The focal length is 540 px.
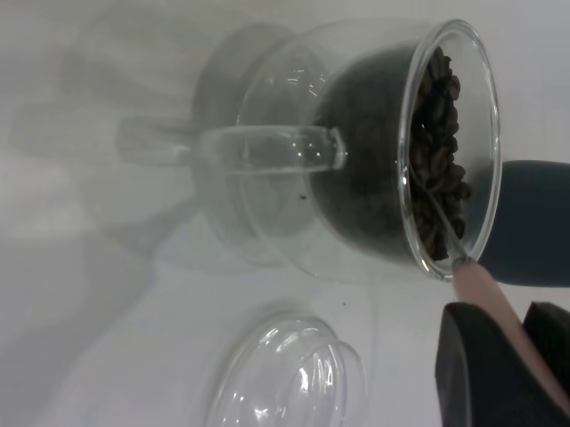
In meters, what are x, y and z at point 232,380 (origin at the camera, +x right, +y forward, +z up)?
(-0.024, 0.224, -0.066)

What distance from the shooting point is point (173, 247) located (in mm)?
198

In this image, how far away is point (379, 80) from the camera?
0.544 feet

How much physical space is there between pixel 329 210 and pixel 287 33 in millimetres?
95

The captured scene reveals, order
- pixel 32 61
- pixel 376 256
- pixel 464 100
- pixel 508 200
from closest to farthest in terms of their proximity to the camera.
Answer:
pixel 32 61, pixel 376 256, pixel 464 100, pixel 508 200

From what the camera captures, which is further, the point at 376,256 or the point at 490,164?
the point at 490,164

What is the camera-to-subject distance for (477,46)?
0.626 ft

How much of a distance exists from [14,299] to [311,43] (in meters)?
0.17

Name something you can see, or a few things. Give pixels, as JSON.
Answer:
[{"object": "slim pink-handled metal spoon", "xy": [484, 290]}]

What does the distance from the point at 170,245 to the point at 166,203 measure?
1.6cm

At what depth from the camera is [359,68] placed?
180mm

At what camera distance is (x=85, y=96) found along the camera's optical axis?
6.65 inches

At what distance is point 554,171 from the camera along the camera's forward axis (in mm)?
375

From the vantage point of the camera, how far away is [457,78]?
0.660ft

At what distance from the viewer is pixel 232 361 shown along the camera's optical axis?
8.80 inches

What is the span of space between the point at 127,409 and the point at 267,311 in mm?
73

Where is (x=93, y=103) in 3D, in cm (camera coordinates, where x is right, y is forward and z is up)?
(-6.1, 17.1, 3.6)

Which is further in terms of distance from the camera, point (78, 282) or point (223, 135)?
point (223, 135)
